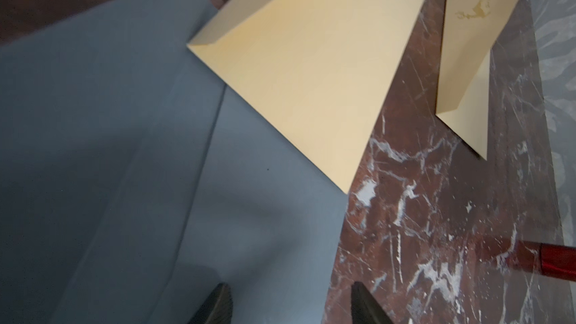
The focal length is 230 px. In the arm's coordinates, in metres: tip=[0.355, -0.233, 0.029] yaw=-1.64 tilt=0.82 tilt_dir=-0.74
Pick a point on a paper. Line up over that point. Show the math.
Paper: pixel (304, 40)
Spot straight below the gripper: (271, 282)
Gap right in the image ≈ 0.019 m
Gap up in the image ≈ 0.124 m
Image right, in the arm's axes = (cos(yaw), sin(yaw)) = (cos(-1.64), sin(-1.64)) = (-0.069, -0.998)
Image up, in the arm's axes = (-sin(yaw), cos(yaw)) = (0.998, -0.069)
Move = gap right × image right + gap up × image up = 0.019 × (-0.069, -0.998) + 0.124 × (0.998, -0.069) = (0.122, -0.028) m
Goal = tip + move = (0.355, -0.233) + (0.122, -0.028) = (0.477, -0.261) m
Distance to move = √(0.122² + (-0.028)²) = 0.125 m
Lined up already (within 0.02 m)? 0.125 ≥ 0.02, so no
